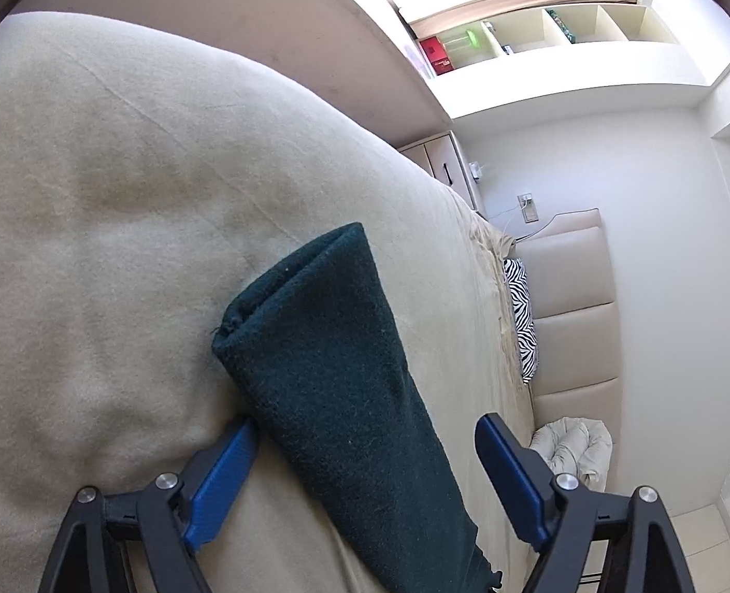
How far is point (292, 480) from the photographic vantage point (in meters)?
0.105

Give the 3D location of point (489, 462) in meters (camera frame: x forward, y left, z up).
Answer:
(0.092, -0.043, -0.056)

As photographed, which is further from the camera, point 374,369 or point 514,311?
point 514,311

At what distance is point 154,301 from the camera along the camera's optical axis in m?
0.078

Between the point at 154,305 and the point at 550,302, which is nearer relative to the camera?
the point at 154,305

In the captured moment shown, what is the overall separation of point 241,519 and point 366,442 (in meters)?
0.066

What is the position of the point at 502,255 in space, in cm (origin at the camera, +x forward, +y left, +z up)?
(139.9, -64.9, 20.6)

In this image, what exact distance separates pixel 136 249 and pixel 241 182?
5.5 centimetres

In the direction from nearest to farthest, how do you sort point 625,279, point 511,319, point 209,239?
1. point 209,239
2. point 511,319
3. point 625,279

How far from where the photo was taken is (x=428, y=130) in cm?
150.5

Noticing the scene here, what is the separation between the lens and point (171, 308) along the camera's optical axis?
8.2 centimetres

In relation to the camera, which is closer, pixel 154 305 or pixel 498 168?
pixel 154 305

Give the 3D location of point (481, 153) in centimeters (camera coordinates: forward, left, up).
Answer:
(179.9, -73.7, 93.2)

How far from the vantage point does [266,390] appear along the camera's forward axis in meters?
0.095

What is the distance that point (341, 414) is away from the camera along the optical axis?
0.122 metres

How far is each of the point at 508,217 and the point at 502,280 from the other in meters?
0.794

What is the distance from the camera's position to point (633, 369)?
1.390 metres

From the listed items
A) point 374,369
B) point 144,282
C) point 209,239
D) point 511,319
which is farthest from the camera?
point 511,319

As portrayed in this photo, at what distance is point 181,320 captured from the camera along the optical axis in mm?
85

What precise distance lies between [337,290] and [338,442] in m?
0.064

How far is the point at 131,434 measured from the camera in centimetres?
6.2

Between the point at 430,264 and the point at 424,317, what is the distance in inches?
2.75

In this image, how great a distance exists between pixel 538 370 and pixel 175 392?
71.91 inches
